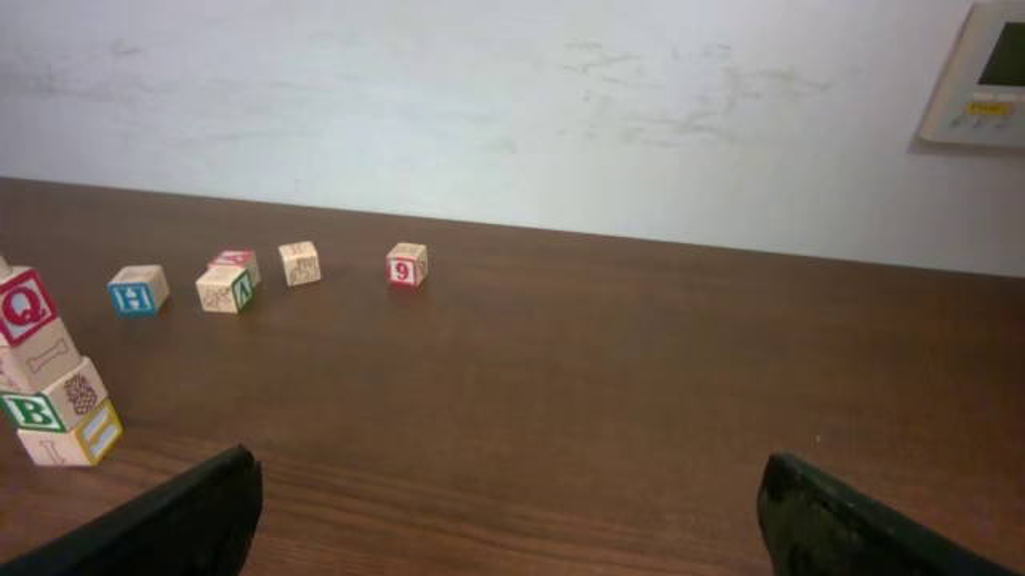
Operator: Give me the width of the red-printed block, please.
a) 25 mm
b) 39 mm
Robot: b
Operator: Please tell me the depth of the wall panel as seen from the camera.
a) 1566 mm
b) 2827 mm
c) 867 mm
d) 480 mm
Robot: d
